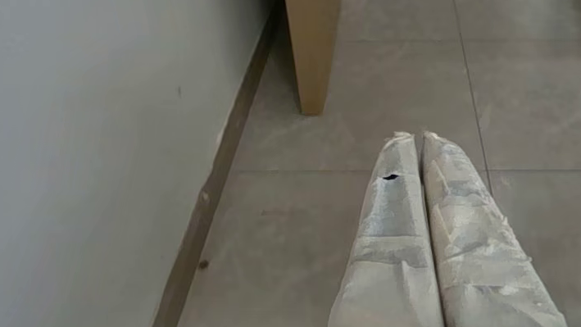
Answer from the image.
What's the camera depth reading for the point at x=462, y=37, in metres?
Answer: 1.63
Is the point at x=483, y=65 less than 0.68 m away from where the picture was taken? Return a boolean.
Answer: False
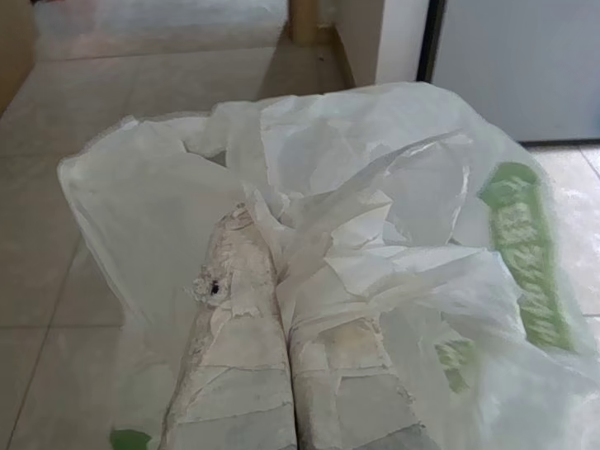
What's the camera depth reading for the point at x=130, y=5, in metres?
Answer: 2.27
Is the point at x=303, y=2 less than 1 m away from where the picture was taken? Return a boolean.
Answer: False
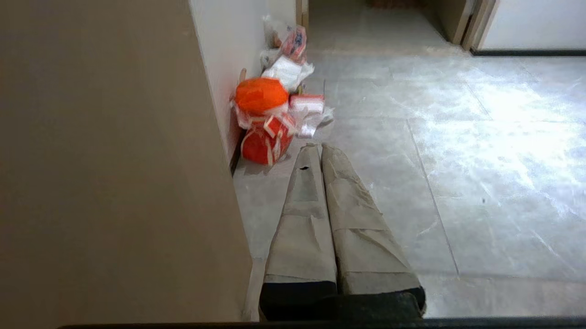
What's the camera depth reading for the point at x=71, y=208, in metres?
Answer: 0.16
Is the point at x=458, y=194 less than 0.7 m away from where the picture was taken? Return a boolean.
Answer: False
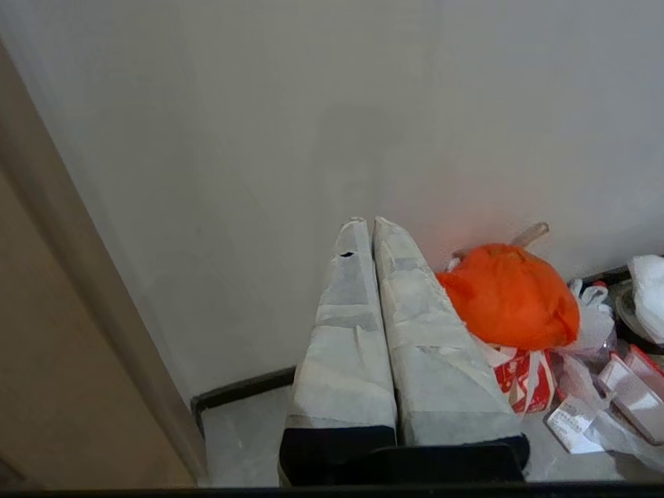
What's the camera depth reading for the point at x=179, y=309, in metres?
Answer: 0.71
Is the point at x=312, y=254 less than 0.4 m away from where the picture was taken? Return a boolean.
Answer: False
